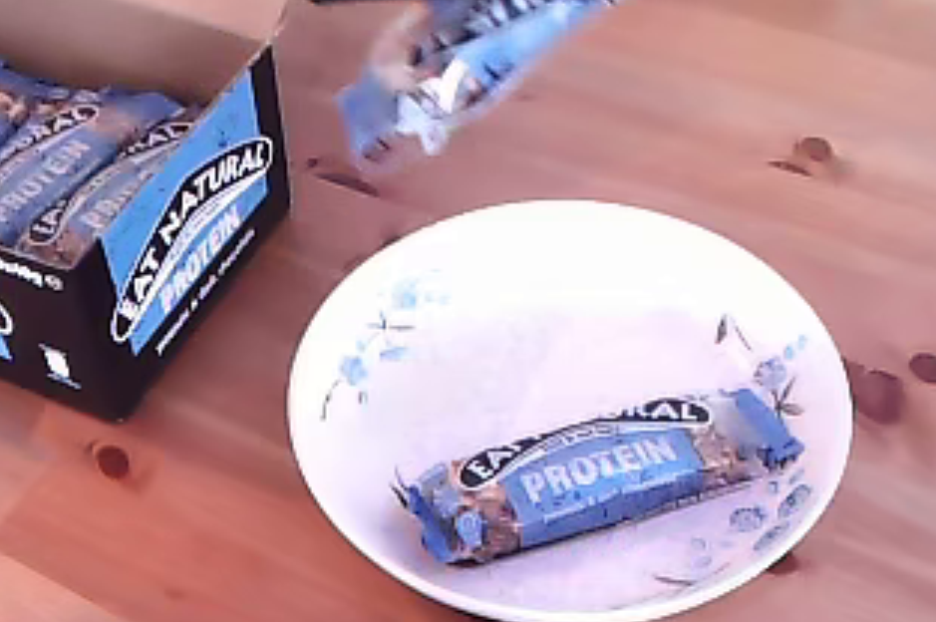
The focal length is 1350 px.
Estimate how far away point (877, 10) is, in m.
0.654
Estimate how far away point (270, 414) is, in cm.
53.5
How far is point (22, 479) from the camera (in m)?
0.527
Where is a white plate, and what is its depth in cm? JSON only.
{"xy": [515, 321], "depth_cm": 53.9}
